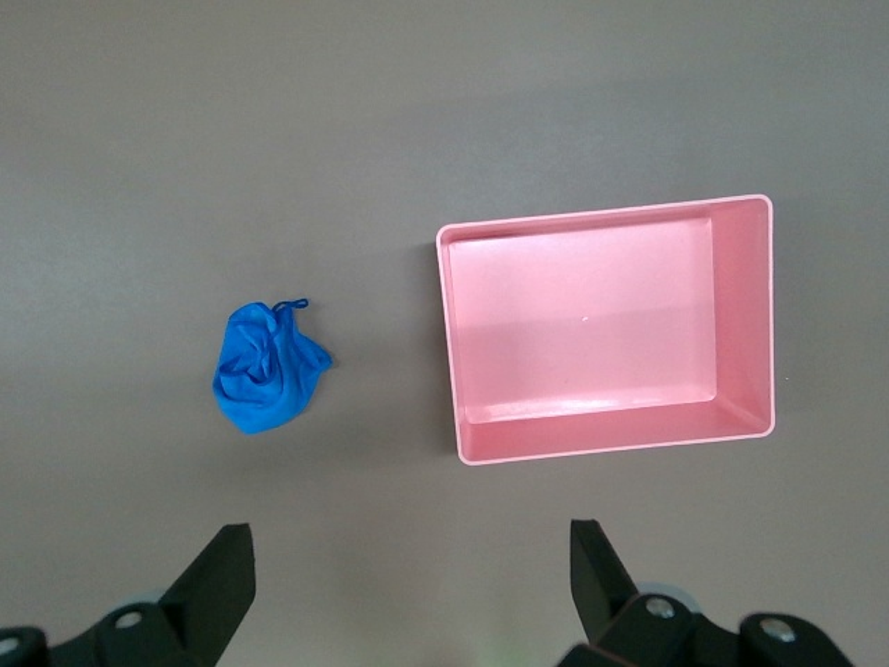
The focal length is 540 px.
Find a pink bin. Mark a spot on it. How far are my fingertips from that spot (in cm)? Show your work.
Where the fingertips would meet: at (412, 531), depth ≈ 16.4 cm
Pink bin: at (609, 330), depth ≈ 61.9 cm
Ahead = object depth - fingertip depth = 61.9 - 16.4 = 45.5 cm
Right of the fingertips ≈ 19.6 cm
Down from the fingertips ≈ -6.6 cm
Straight-line distance = √(ahead² + right² + down²) = √(45.5² + 19.6² + (-6.6)²) = 50.0 cm
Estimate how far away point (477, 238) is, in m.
0.603
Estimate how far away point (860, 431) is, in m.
0.635
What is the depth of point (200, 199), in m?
0.604
